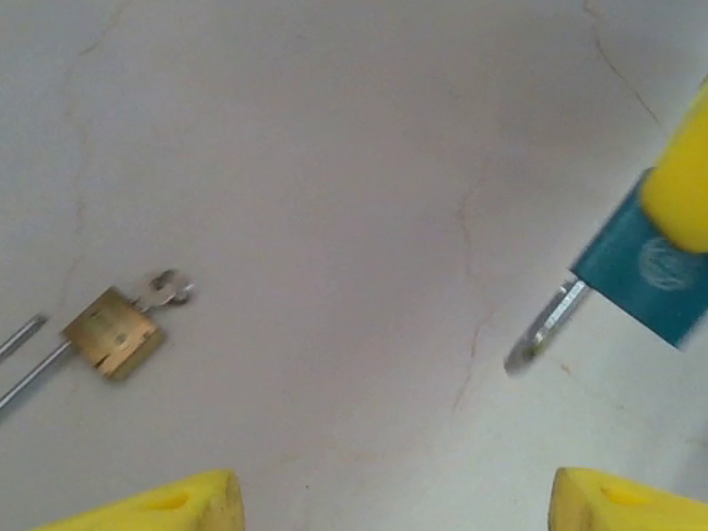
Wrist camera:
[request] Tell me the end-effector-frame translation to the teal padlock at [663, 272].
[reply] Right 4.9cm, then up 2.9cm, then forward 2.7cm
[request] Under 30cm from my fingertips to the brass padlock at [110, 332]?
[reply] Yes
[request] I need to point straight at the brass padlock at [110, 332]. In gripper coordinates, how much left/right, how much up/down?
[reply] Left 10.4cm, then down 3.6cm
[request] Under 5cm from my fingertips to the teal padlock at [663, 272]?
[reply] No
